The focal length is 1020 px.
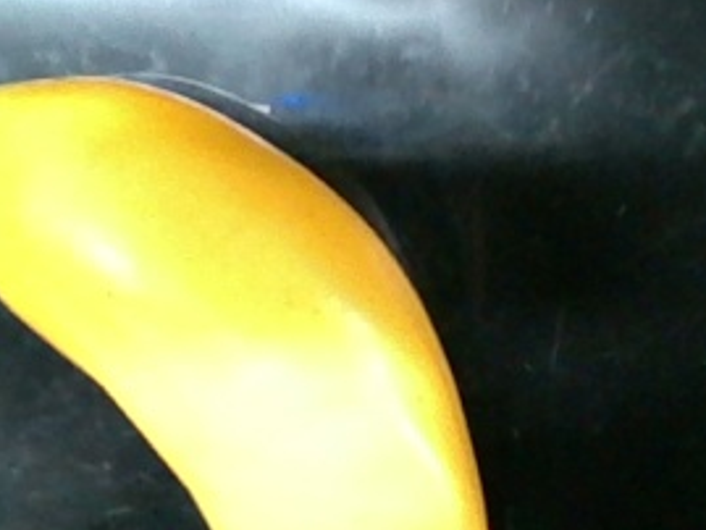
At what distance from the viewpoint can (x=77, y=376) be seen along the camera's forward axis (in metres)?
0.16

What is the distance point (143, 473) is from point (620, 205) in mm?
86

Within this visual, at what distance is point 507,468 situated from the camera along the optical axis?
162 mm

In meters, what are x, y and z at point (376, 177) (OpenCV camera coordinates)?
(0.004, -0.013, 0.154)

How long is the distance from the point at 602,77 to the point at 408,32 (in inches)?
1.20

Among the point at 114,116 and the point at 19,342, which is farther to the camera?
the point at 19,342

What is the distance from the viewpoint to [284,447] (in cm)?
12.3

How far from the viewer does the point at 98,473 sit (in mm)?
165

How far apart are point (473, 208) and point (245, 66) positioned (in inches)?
1.58

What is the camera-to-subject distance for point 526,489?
6.42 inches

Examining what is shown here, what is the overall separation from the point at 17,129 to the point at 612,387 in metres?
0.10

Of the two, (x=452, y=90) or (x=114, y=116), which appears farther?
(x=452, y=90)

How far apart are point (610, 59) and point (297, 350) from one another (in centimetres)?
6.9

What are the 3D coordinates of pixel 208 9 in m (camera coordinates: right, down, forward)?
(-0.021, -0.037, 0.150)

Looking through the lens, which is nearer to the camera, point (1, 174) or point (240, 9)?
point (1, 174)

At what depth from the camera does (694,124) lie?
0.506 ft

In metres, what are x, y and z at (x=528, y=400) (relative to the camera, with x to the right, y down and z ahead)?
(0.028, 0.021, 0.160)

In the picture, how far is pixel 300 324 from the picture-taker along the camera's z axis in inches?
4.73

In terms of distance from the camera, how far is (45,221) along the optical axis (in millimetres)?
122

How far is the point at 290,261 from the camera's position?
0.12m
